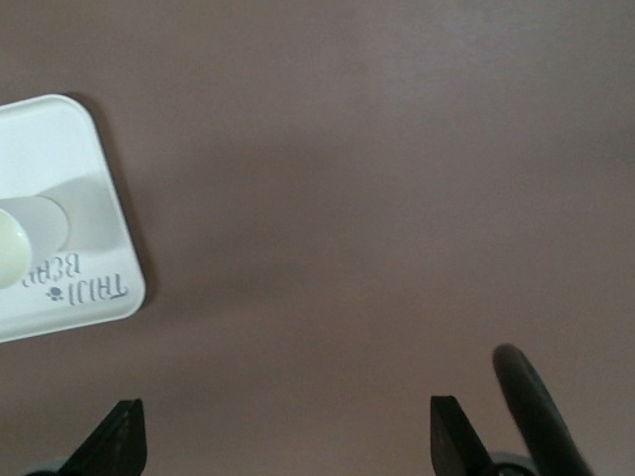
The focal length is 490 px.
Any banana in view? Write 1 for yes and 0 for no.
0
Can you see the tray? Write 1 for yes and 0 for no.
1
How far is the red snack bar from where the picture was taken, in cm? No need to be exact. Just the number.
not in view
